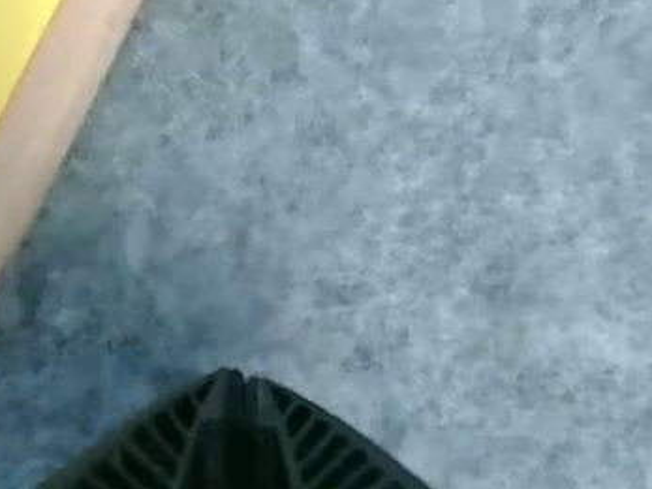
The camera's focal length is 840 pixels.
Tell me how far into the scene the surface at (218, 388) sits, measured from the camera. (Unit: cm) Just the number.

11.8

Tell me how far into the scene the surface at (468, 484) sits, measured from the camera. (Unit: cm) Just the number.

13.6

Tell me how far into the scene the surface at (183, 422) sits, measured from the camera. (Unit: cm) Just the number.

11.6

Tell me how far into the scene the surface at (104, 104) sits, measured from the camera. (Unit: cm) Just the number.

14.4

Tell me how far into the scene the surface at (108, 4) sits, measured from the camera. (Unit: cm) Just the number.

13.8

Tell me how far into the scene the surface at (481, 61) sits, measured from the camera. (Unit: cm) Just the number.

15.0

